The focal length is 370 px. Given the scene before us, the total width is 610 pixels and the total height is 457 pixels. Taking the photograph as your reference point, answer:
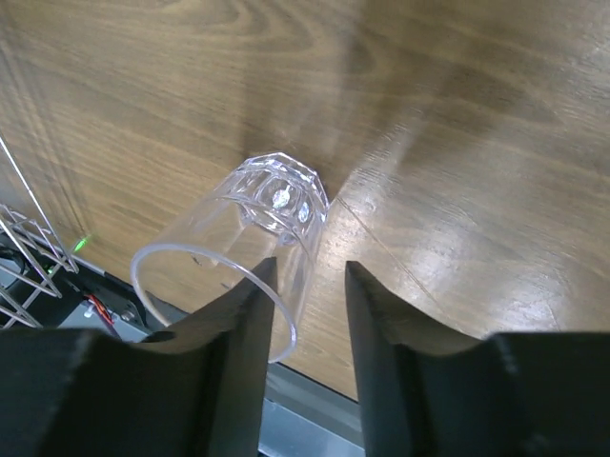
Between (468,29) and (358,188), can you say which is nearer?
(468,29)

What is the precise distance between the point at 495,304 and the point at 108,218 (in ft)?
0.812

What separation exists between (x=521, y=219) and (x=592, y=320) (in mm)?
58

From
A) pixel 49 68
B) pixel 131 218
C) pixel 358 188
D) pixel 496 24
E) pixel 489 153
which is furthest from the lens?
pixel 131 218

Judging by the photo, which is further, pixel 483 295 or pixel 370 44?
pixel 483 295

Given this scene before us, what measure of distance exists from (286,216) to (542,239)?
9.7 cm

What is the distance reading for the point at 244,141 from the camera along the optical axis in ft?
0.535

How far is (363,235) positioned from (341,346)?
0.105 metres

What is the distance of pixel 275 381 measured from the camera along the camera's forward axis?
0.333 metres

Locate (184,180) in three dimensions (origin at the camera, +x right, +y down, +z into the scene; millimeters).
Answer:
(-66, -27, 198)

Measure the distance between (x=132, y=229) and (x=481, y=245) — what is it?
0.723 ft

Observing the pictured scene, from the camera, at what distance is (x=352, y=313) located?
0.126 m

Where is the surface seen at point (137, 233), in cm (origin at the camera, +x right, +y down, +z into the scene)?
(-11.9, 0.2, 25.8)

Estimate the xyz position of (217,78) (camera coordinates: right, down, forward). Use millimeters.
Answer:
(-36, -61, 147)

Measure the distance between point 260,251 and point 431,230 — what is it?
71mm

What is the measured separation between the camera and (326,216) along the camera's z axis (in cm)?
16.9

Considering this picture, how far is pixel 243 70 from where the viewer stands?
0.460 ft

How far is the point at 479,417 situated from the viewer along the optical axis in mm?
38

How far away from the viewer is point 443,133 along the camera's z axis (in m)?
0.125

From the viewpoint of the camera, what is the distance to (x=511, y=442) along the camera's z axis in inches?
1.27

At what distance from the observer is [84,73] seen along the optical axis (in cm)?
17.6

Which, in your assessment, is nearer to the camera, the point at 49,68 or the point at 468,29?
the point at 468,29

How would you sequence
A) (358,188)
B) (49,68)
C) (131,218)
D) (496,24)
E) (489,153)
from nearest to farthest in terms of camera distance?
(496,24)
(489,153)
(358,188)
(49,68)
(131,218)
